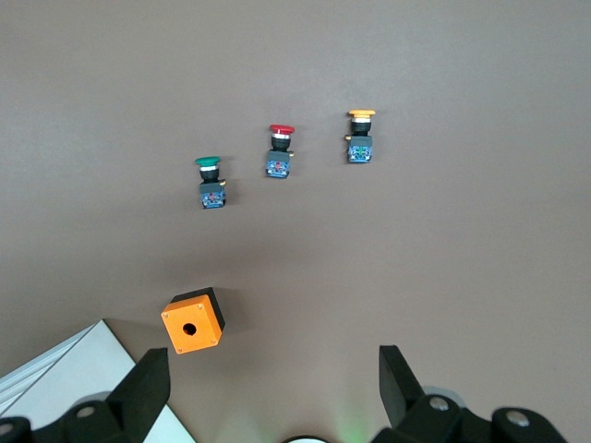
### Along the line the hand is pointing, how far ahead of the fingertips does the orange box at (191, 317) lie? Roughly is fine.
39cm ahead.

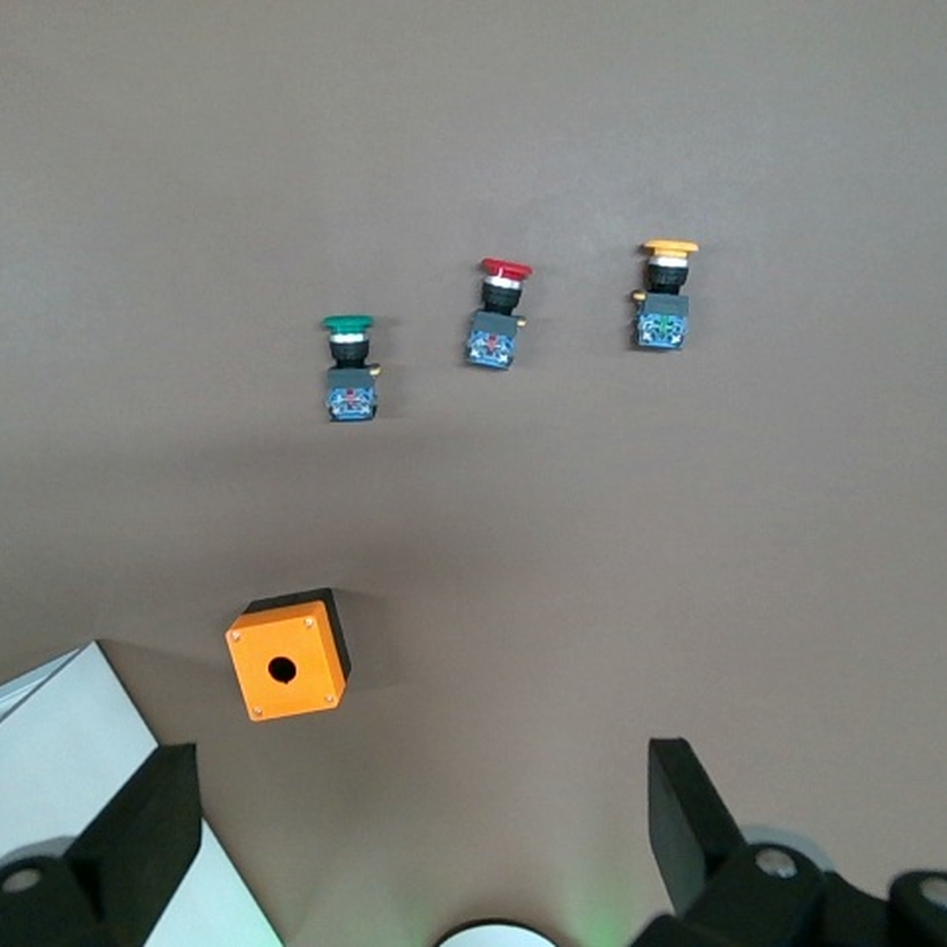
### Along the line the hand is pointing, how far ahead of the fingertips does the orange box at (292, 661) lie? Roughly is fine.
41cm ahead.

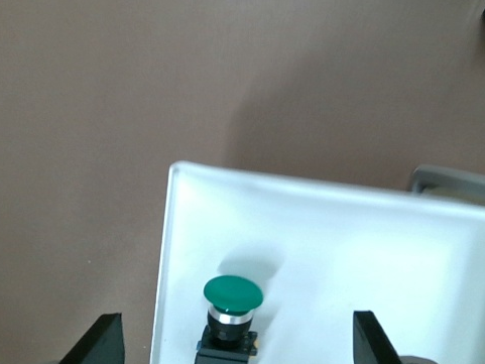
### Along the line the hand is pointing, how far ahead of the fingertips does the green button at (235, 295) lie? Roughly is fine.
8cm ahead.

